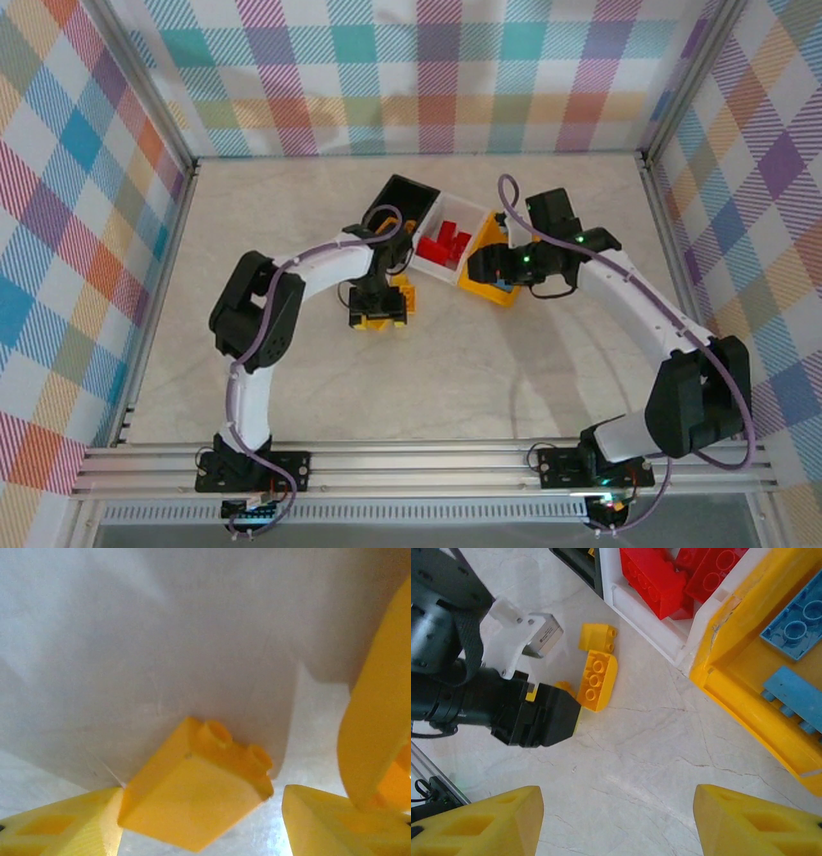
please estimate depth for the yellow lego at (193, 801)
Answer in inches. Roughly is fine. Number only.
=> 3
